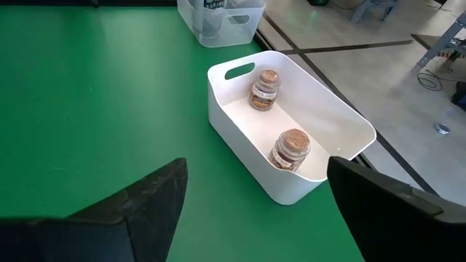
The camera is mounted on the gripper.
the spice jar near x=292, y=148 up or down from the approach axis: down
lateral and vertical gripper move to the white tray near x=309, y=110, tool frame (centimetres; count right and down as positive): (10.4, 3.7)
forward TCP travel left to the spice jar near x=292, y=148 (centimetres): 15.5
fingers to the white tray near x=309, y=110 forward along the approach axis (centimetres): 24.6
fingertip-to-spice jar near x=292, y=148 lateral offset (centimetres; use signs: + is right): 5.8
